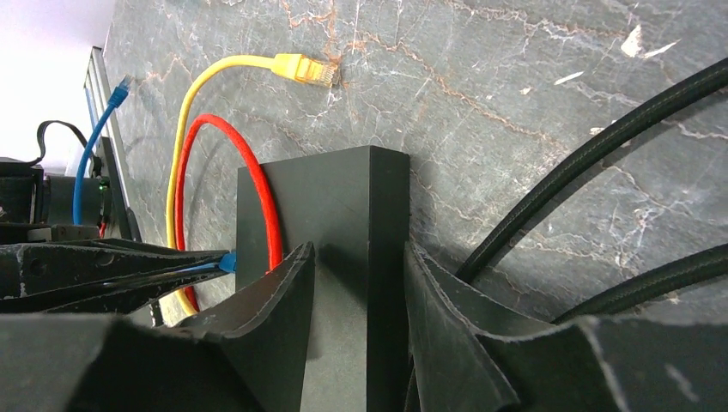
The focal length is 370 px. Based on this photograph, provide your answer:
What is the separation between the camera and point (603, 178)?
0.107 meters

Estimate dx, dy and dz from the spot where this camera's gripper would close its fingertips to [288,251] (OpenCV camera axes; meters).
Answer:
(-0.032, 0.003, 0.020)

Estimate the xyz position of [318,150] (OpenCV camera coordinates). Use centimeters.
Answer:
(-2.4, -3.0, 19.8)

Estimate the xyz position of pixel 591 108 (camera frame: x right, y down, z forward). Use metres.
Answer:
(0.069, -0.030, 0.110)

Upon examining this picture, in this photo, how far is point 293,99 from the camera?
0.215m

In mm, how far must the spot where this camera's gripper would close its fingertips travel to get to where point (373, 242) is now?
12

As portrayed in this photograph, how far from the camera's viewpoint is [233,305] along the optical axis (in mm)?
85

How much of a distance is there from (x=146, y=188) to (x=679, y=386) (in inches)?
17.65

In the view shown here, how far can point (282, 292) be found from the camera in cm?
9.2

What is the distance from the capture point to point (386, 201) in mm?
144

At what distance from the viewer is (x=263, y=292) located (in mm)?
93

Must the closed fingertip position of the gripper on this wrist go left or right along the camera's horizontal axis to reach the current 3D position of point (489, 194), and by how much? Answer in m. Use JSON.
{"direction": "right", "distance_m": 0.046}

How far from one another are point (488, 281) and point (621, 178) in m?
0.052

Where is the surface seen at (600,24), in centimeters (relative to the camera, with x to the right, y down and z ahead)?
(7.1, -5.5, 10.9)

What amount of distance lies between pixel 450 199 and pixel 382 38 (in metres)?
0.083

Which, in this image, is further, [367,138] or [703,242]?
[367,138]

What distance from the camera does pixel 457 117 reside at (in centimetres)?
14.1

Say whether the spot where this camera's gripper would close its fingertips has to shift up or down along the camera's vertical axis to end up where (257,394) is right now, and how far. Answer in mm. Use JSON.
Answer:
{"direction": "down", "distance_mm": 16}

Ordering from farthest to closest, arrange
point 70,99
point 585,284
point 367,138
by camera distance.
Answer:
point 70,99 → point 367,138 → point 585,284

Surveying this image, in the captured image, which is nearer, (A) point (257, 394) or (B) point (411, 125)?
(A) point (257, 394)

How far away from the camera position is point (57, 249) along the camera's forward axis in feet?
0.552

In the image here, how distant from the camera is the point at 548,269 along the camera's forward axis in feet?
0.384

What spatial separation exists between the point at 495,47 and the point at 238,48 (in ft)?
0.648

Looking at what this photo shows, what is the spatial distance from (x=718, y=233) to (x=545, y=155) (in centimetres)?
4.6

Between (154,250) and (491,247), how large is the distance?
21.8 cm

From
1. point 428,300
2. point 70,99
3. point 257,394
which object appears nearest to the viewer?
point 257,394
